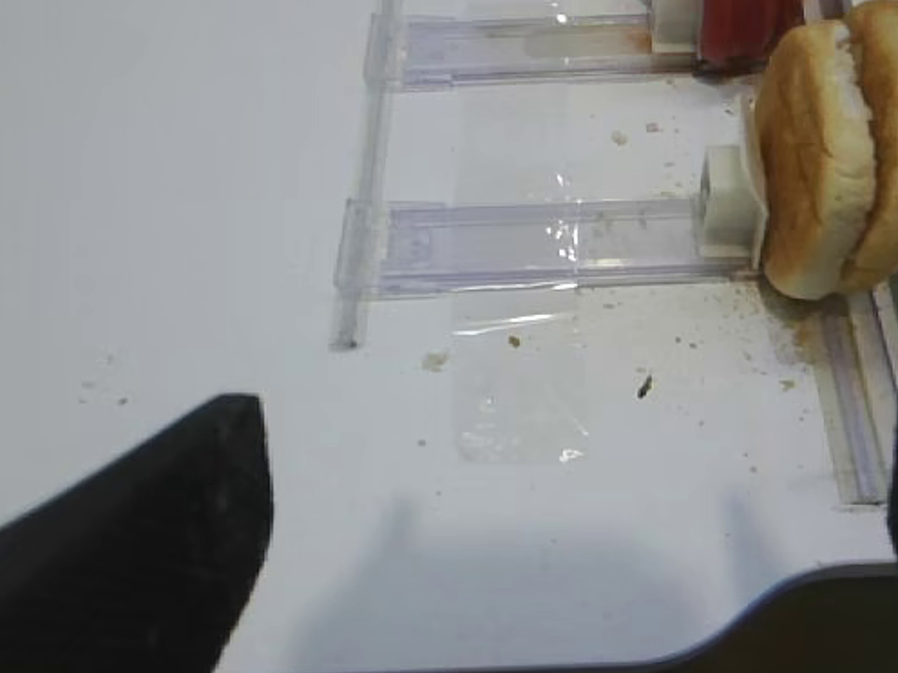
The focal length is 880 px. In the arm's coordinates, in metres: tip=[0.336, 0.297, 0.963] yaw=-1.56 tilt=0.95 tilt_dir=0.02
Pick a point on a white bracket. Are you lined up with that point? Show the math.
White bracket: pixel (728, 203)
Spot straight below the gripper: (580, 647)
Offset right in the image: about 0.050 m
Offset up in the image: about 0.128 m
Image right, in the arm's axes = (cos(yaw), sin(yaw)) = (cos(-1.56), sin(-1.56)) = (0.011, -1.000)
Image up, in the arm's axes = (-sin(yaw), cos(yaw)) = (1.000, 0.011)
Move = offset right * image right + offset up * image up = 0.050 * (0.011, -1.000) + 0.128 * (1.000, 0.011) = (0.129, -0.049) m
Goal = tip + move = (0.336, 0.297) + (0.129, -0.049) = (0.465, 0.248) m
Distance to move = sqrt(0.129^2 + (-0.049)^2) = 0.138 m
Lined up (within 0.02 m)? 0.138 >= 0.02, so no
